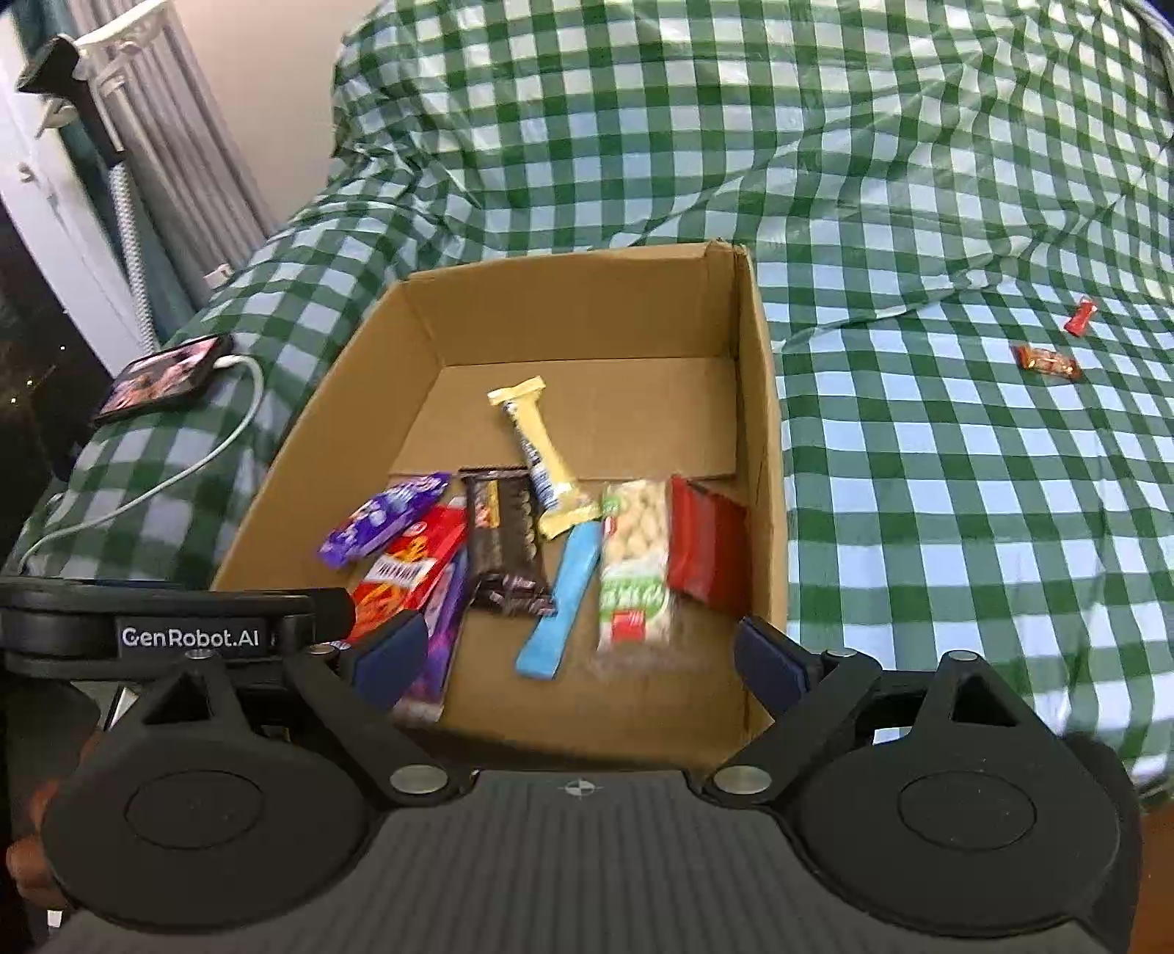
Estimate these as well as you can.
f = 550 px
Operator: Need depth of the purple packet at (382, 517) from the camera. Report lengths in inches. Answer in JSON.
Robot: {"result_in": 13.2}
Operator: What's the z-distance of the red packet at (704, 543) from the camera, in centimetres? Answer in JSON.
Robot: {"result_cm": 29.1}
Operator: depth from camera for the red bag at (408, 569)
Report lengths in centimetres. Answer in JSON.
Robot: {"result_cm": 33.4}
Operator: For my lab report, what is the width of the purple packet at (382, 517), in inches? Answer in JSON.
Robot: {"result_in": 1.2}
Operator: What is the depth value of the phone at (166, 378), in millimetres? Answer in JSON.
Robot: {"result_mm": 340}
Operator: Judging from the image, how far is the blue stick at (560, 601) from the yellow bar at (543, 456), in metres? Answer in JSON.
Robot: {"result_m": 0.097}
